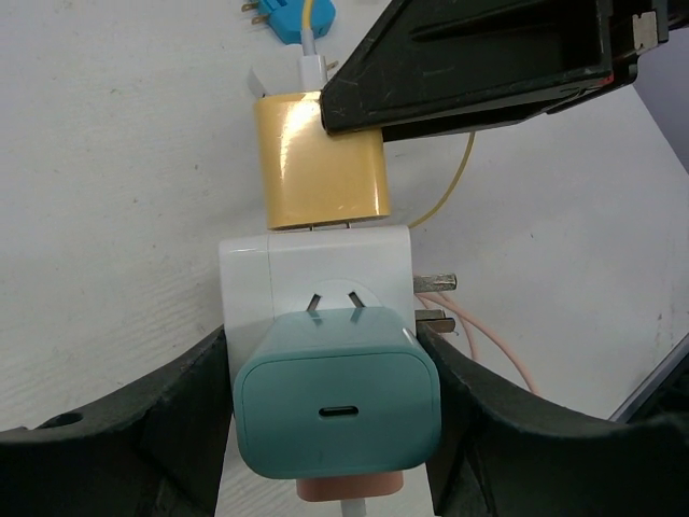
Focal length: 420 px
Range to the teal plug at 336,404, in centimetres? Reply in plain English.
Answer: Around 8.6 centimeters.
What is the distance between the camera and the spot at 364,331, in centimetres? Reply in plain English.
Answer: Maybe 9.9 centimeters.
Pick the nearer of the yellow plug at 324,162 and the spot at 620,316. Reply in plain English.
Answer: Looks like the yellow plug at 324,162.
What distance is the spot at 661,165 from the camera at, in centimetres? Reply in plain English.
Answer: The spot at 661,165 sits about 50.2 centimeters away.
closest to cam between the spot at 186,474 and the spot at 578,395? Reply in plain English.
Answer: The spot at 186,474 is the nearer one.
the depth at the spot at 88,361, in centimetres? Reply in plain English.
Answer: Approximately 21.7 centimeters.
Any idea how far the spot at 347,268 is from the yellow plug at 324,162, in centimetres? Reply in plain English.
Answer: Estimated: 3.4 centimeters.
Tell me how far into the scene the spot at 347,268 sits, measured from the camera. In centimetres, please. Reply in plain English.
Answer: Approximately 12.9 centimeters.
